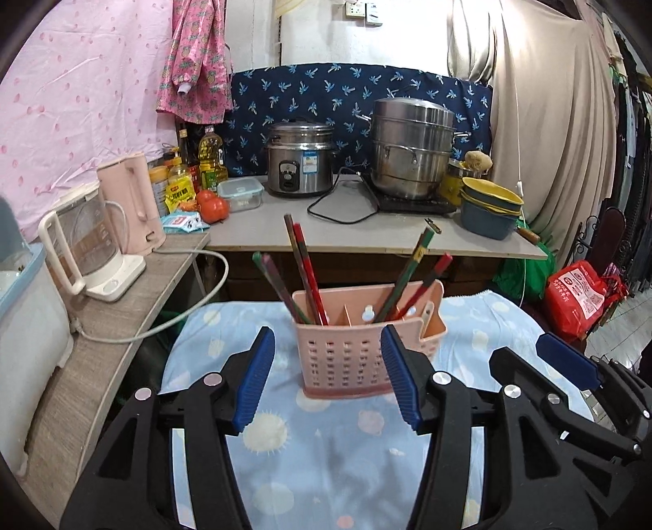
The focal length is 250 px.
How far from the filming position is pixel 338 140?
100.7 cm

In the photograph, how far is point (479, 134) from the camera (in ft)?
2.754

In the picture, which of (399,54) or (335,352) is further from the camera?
(399,54)

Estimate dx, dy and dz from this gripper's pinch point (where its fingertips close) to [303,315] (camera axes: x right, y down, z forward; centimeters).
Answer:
(-2.5, 2.2, 14.2)

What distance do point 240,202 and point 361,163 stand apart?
2.032 feet

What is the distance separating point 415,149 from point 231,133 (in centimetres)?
81.0

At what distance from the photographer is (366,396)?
313mm

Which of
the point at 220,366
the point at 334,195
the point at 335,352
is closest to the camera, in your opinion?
the point at 335,352

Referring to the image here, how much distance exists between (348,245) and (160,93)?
2.887 feet

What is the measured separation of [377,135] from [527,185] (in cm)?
80.7

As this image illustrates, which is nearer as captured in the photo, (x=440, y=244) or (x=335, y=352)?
(x=335, y=352)

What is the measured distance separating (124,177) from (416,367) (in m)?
0.600

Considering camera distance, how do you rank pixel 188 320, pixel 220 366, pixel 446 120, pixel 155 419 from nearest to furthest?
pixel 155 419, pixel 220 366, pixel 188 320, pixel 446 120

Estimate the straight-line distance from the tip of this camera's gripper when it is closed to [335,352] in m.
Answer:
0.147

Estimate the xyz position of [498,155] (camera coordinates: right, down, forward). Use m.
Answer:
(0.749, -0.476, 0.826)

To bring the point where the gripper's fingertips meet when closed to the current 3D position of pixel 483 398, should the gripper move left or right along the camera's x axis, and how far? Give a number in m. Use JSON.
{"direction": "right", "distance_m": 0.057}

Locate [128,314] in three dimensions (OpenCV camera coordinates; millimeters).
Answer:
(-355, 90, 338)

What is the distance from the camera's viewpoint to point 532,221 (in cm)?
100.1

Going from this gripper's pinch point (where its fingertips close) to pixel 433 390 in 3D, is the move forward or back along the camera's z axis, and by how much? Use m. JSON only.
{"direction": "back", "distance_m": 0.059}

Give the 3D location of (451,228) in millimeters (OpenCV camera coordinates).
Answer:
(389, -111, 709)

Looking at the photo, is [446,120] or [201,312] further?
[446,120]

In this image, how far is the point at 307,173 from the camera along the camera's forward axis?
0.795 metres

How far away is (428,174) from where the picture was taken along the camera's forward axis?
707mm

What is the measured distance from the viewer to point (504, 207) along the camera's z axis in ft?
1.937

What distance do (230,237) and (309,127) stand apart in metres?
0.436

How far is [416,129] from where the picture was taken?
2.041 feet

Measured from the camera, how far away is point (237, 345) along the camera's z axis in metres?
0.365
